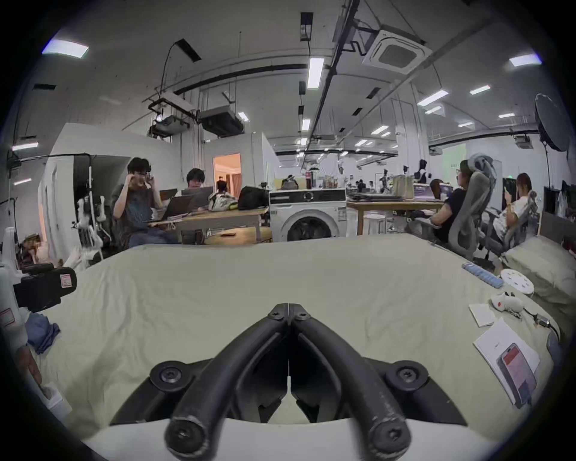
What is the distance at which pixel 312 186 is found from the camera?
4.418 ft

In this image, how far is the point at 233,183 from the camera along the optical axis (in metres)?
6.35

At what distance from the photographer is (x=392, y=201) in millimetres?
1223

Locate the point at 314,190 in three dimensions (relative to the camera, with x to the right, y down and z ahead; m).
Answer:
(0.196, -0.295, 1.217)

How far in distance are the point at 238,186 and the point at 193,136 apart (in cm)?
261.4

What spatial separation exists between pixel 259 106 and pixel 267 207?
25.798ft

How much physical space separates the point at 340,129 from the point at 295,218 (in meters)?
8.60

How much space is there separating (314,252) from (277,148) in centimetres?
843.5

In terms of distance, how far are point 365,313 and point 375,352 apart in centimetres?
11.7

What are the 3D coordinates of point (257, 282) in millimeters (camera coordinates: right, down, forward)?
(-100, 168, 535)

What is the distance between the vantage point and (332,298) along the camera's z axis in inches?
16.64

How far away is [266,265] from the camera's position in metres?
0.67

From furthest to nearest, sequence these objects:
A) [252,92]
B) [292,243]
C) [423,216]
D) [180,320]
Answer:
[252,92]
[423,216]
[292,243]
[180,320]

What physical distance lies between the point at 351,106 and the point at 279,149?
14.194 feet

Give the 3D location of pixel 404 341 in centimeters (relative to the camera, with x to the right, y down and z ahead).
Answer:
(22.8, 21.6, 23.4)

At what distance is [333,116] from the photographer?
23.782 feet

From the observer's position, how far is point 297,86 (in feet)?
17.23

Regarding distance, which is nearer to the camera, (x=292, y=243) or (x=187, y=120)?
(x=292, y=243)

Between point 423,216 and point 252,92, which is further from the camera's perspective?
point 252,92

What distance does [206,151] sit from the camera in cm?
557.4

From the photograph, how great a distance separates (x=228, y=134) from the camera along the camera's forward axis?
5428 mm

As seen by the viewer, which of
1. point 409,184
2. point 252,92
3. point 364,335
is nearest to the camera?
point 364,335

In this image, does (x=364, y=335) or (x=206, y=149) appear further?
(x=206, y=149)
